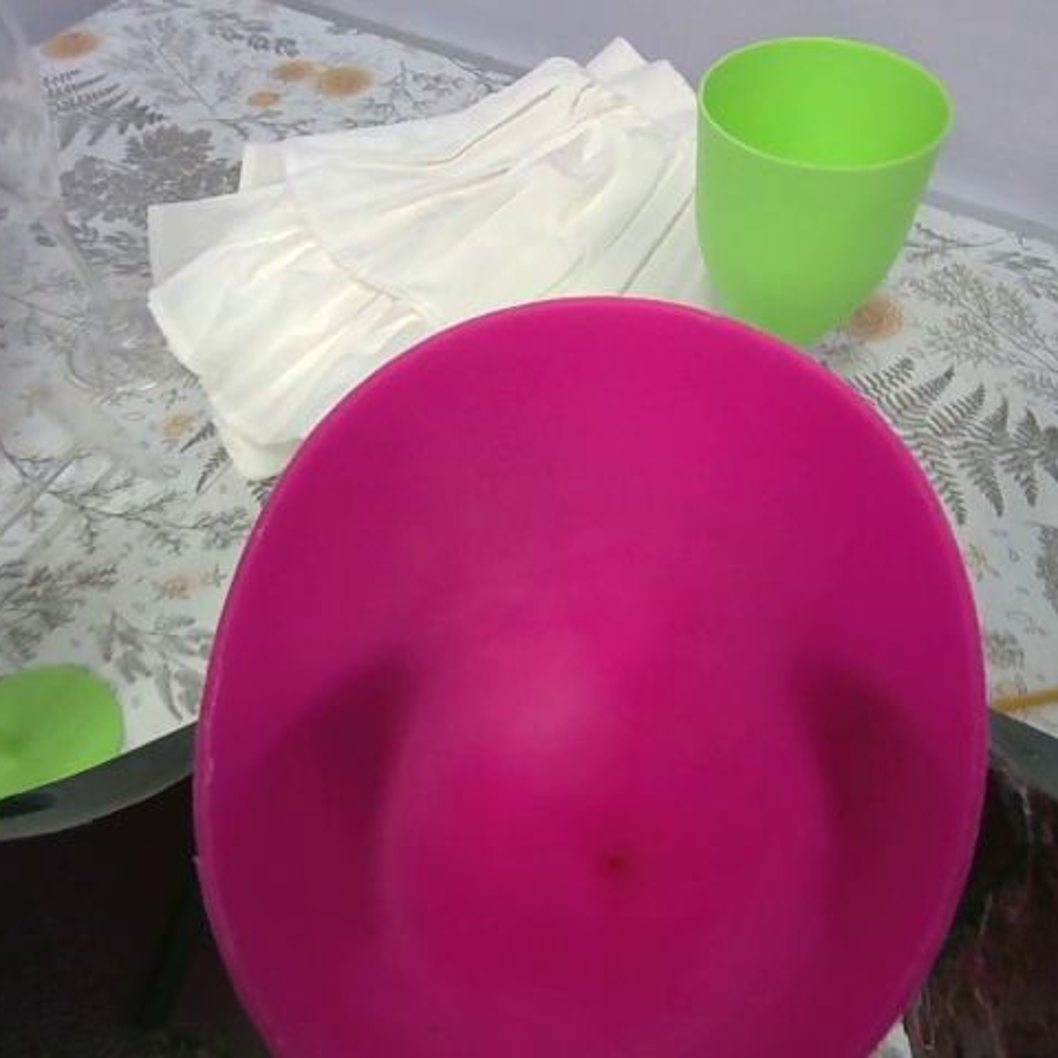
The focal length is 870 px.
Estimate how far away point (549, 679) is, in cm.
11.8
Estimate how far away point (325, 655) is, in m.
0.095
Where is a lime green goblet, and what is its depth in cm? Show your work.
Pixel: (821, 131)
Endpoints: (700, 142), (911, 224)
Size in the image = √((911 − 700)² + (224 − 142)²) = 226 px
Real size ≈ 7.7 cm
Depth = focal length × real size ÷ size in the image = 870 × 7.7 ÷ 226 = 29.6 cm
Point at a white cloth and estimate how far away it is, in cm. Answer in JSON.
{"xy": [362, 241], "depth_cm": 43.8}
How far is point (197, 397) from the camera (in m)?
0.433
